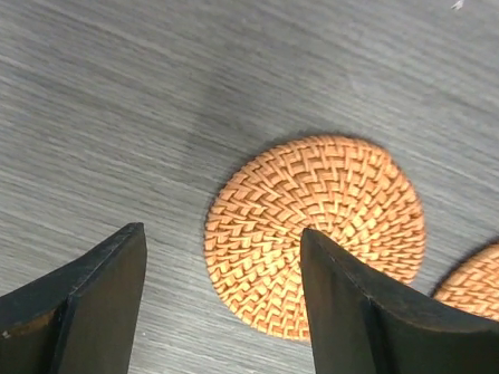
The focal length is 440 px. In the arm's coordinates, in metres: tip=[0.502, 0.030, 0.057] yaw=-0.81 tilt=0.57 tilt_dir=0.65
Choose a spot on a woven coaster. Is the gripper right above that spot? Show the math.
Woven coaster: at (337, 185)
Going straight down, the gripper lands at: (216, 199)
Error right in the image ≈ 0.050 m
Error up in the image ≈ 0.006 m
Image right, in the arm's axes = (cos(yaw), sin(yaw)) = (cos(-0.81), sin(-0.81)) = (0.689, -0.724)
Image up, in the arm's axes = (-sin(yaw), cos(yaw)) = (0.724, 0.689)
Move = error right * image right + error up * image up = 0.050 * (0.689, -0.724) + 0.006 * (0.724, 0.689) = (0.039, -0.032) m
New position = tip + move = (0.502, 0.030) + (0.039, -0.032) = (0.541, -0.002) m
Length of the move = sqrt(0.039^2 + (-0.032)^2) = 0.050 m
Lined up (within 0.02 m)? 0.050 >= 0.02, so no
